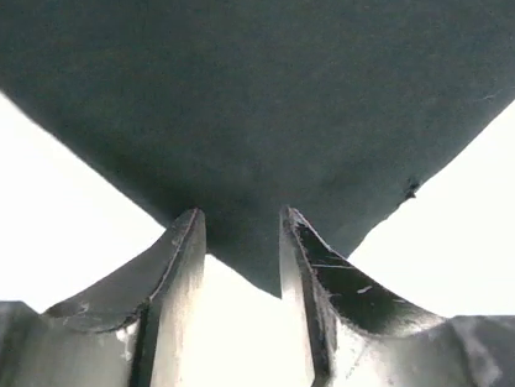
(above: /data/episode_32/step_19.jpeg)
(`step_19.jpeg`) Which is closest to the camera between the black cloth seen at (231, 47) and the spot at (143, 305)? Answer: spot at (143, 305)
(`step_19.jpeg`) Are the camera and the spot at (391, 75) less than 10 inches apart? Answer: Yes
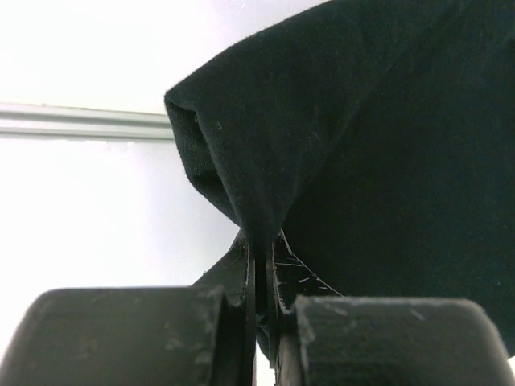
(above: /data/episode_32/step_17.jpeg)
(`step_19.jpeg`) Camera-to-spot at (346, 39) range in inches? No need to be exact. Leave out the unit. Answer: 6
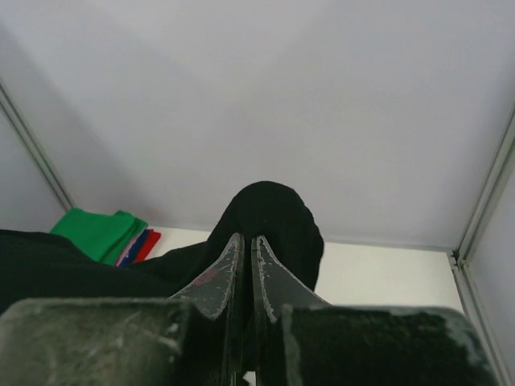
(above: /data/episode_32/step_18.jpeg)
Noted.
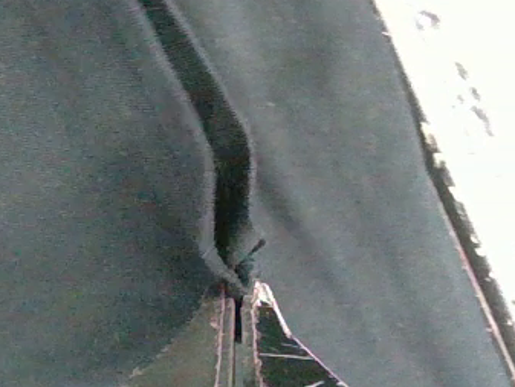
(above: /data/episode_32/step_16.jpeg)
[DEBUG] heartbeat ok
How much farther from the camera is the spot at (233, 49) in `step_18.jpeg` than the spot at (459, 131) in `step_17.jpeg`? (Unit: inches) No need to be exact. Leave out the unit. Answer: 17
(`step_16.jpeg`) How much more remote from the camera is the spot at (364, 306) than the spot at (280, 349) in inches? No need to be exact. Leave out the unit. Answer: 4
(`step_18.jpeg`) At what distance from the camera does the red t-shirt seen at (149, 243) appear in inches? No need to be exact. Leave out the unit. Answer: 37
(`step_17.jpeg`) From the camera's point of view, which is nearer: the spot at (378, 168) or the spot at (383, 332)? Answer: spot at (383, 332)
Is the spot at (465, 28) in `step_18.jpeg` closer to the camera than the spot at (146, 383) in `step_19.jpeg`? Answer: No
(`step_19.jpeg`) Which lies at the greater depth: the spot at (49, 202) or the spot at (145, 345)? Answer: spot at (49, 202)
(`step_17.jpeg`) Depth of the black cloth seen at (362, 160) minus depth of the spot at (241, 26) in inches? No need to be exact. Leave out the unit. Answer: -4
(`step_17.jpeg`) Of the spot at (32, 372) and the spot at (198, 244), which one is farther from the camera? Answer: spot at (198, 244)
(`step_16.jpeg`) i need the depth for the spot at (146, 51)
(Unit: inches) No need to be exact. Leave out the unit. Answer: 6
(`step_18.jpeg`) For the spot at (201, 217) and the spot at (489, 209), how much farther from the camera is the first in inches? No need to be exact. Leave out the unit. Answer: 11
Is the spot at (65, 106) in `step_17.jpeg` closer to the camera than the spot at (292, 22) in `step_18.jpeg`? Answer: Yes
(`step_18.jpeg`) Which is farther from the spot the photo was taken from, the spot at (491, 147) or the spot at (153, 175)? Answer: spot at (153, 175)
